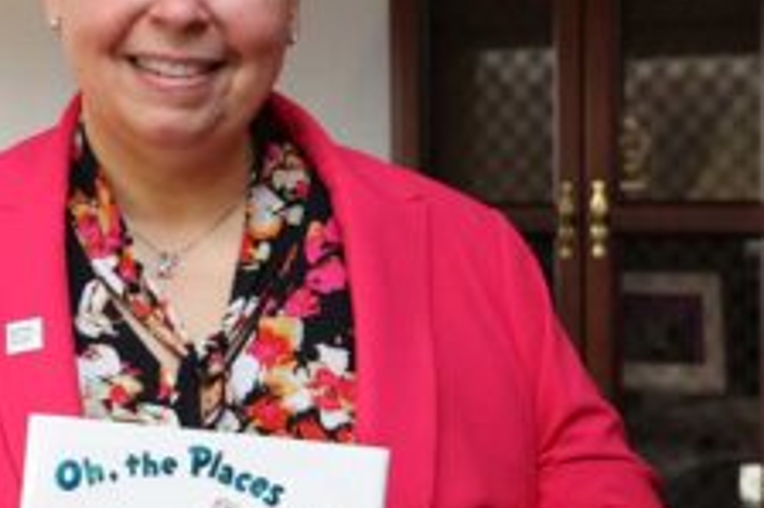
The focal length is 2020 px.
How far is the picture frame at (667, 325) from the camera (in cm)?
319.9
